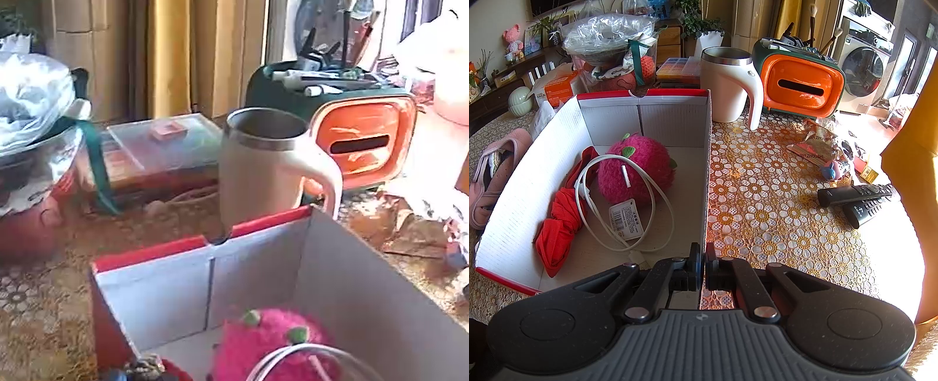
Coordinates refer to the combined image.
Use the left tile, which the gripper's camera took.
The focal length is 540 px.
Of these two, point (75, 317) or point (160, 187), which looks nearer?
point (75, 317)

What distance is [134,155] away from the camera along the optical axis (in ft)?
2.114

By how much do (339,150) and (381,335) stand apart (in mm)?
277

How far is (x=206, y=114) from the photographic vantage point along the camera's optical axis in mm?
1832

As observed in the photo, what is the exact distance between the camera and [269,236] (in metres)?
0.444

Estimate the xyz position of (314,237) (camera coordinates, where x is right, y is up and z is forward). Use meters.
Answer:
(0.070, -0.040, 0.465)

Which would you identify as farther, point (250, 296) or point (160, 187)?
point (160, 187)

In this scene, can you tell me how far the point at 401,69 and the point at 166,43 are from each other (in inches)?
56.82

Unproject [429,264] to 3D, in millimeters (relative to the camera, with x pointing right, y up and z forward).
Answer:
(223, -77, 583)

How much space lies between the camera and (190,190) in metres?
0.651

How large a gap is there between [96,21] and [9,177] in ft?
4.253

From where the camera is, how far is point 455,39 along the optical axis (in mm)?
2572

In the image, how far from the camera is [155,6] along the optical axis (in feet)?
5.263

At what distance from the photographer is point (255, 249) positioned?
0.443 m

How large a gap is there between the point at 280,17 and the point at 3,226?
5.041ft

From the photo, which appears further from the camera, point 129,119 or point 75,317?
point 129,119

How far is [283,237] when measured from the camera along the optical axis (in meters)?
0.457
